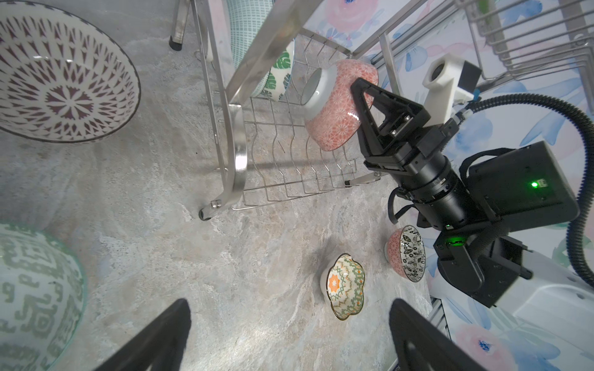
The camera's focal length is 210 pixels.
Quick one: is the green-patterned bowl @ (343, 281) right or left of the gripper in the frame?
Answer: right
The brown lattice bowl @ (69, 76) is fixed in place; which horizontal direction should the green-patterned bowl @ (343, 281) be shifted to reach it?
Answer: left
In camera depth, does carrying the green-patterned bowl @ (343, 281) to the brown lattice bowl @ (69, 76) take it farther from the lens or closer to the lens?
Answer: closer
with the brown lattice bowl @ (69, 76) as reference, is the green-patterned bowl @ (343, 281) up or down in the image
Answer: down
